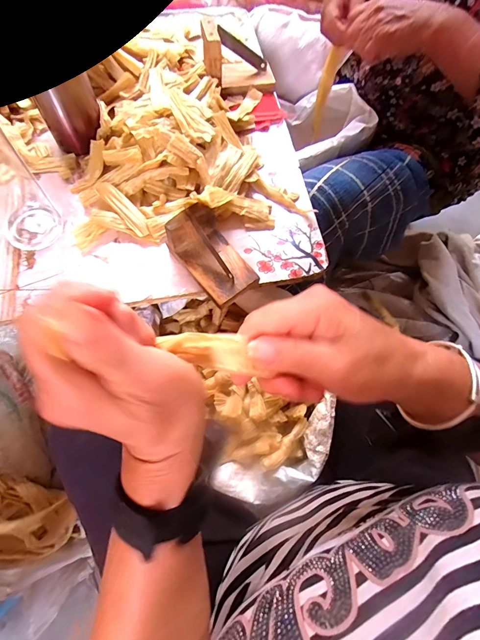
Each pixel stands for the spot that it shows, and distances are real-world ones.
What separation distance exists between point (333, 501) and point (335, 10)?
0.653 metres

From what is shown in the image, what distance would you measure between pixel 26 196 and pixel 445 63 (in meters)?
0.585

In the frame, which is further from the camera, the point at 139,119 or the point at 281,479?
the point at 139,119

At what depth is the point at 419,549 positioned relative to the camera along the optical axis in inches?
7.31

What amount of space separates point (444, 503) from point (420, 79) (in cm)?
62.3

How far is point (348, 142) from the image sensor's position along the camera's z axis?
0.574 metres

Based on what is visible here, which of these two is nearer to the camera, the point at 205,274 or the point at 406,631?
the point at 406,631

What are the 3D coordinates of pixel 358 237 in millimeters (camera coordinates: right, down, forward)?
(227, -157, 638)

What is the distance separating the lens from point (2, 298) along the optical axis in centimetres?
38.8

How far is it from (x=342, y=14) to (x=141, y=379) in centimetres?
62.5

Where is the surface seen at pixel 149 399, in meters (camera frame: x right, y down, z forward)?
(-0.042, 0.037, 0.154)

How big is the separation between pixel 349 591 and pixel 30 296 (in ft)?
1.346

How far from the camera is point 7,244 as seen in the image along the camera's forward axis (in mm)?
412

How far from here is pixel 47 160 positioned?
46.3cm

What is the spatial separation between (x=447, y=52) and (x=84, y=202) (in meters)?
0.517

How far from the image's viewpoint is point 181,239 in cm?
38.9

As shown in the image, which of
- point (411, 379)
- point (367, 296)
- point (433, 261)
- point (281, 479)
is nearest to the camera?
point (411, 379)

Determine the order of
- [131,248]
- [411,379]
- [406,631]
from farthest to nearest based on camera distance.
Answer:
[131,248] → [411,379] → [406,631]

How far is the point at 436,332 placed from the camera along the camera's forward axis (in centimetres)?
72.8

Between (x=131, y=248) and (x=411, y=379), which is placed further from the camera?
(x=131, y=248)

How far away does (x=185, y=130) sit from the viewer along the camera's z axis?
1.415 ft

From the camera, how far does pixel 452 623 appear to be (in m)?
0.147

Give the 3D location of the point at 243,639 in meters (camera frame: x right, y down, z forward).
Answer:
(0.002, 0.173, 0.180)
